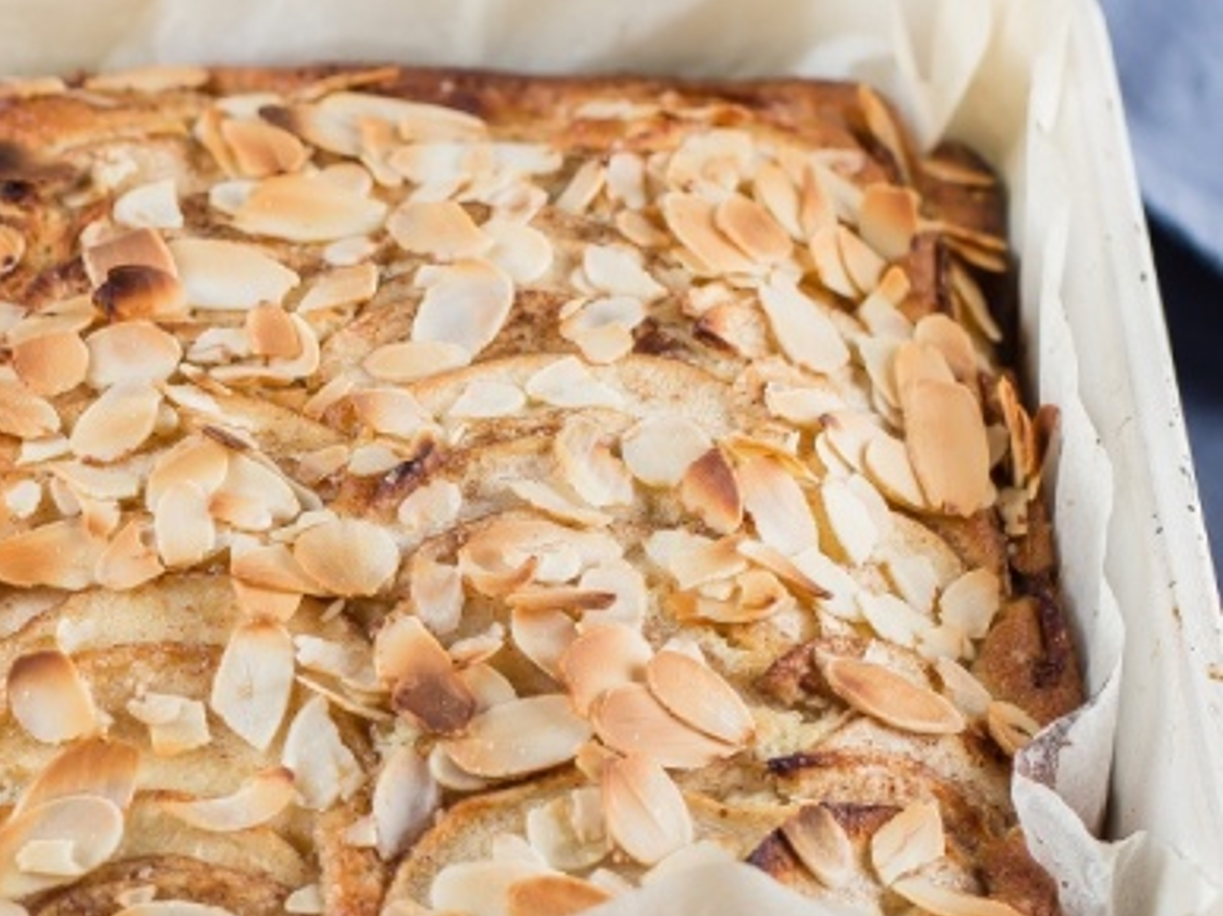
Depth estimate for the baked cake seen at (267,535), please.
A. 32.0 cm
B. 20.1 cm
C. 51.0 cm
C.
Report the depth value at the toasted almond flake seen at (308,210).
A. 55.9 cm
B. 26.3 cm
A.
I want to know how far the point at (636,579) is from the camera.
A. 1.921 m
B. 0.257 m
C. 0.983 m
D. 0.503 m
D.
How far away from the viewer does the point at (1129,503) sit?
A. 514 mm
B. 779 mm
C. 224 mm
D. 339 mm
A.
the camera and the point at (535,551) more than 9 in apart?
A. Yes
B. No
A.
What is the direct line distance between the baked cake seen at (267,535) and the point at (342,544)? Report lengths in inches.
0.4 in
